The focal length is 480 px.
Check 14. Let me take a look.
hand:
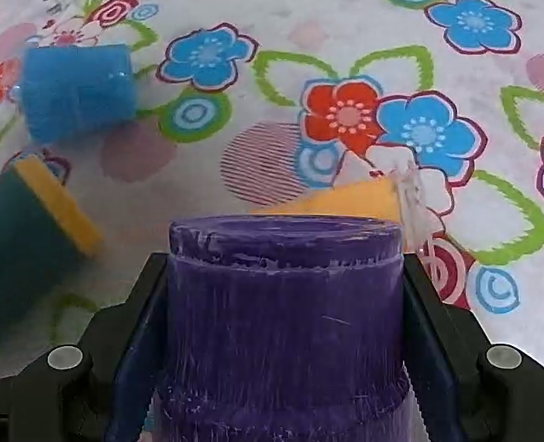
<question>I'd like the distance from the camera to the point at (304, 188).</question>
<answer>27.2 cm.</answer>
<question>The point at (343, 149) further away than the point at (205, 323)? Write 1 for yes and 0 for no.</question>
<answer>1</answer>
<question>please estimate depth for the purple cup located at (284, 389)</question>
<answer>8.6 cm.</answer>
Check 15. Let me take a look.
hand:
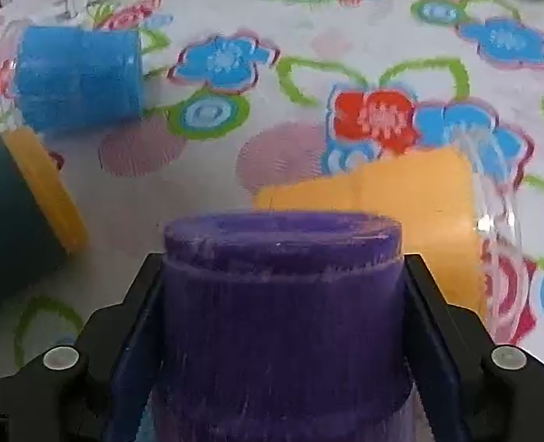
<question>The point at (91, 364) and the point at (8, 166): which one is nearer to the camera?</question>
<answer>The point at (91, 364).</answer>
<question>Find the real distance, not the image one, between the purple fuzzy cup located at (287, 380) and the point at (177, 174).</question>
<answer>17.8 cm.</answer>
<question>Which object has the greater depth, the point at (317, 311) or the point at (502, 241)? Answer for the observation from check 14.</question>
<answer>The point at (502, 241).</answer>
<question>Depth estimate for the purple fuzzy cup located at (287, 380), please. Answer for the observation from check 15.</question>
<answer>8.4 cm.</answer>
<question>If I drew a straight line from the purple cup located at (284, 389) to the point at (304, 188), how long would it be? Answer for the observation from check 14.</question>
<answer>19.3 cm.</answer>
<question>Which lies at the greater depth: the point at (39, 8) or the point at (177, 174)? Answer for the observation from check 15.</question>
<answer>The point at (39, 8).</answer>
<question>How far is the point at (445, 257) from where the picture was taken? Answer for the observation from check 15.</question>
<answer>12.9 cm.</answer>
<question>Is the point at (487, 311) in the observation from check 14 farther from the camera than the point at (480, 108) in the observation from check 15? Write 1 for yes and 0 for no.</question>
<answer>0</answer>
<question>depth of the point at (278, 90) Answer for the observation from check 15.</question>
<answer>29.2 cm.</answer>
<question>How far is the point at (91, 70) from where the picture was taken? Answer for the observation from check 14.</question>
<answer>27.2 cm.</answer>
